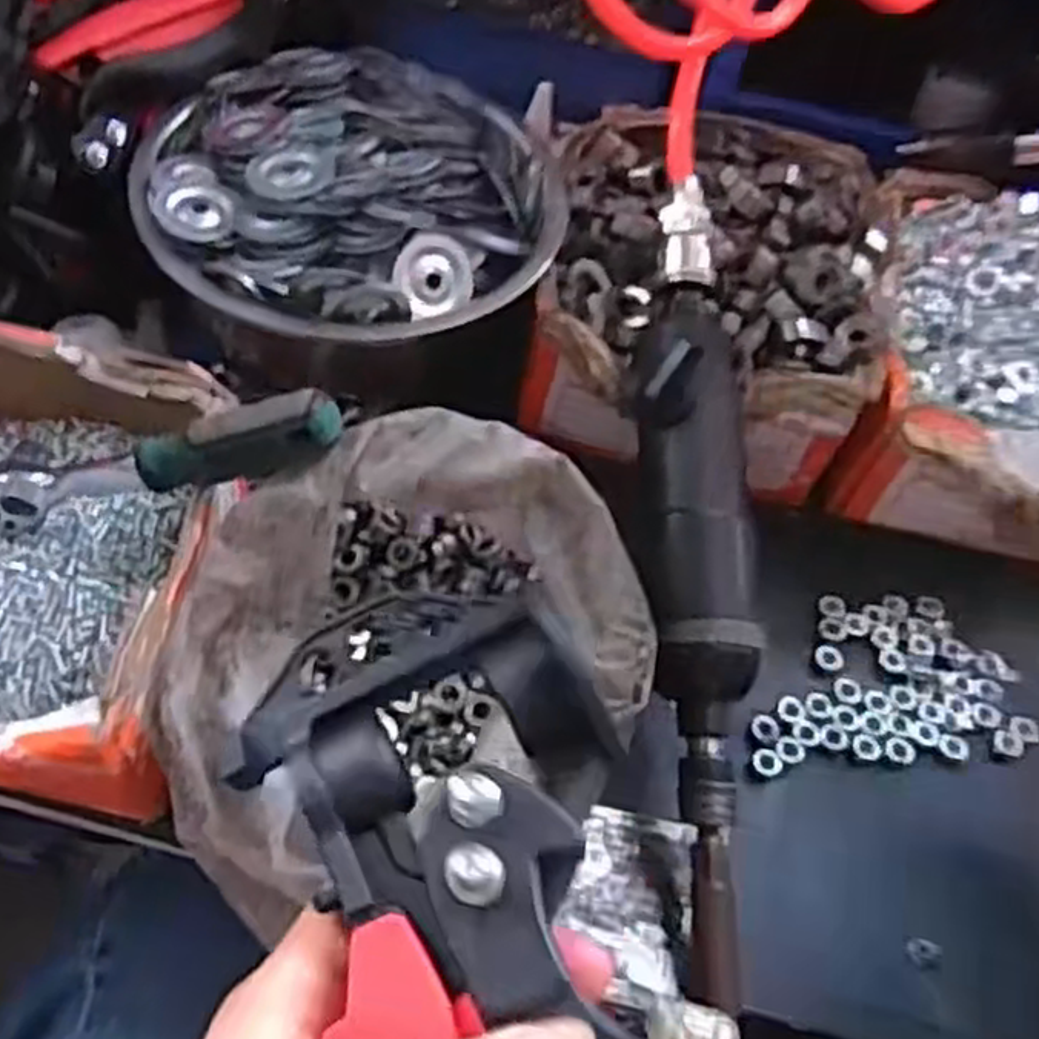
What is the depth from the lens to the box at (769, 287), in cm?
47.7
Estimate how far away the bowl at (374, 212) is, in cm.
48.1
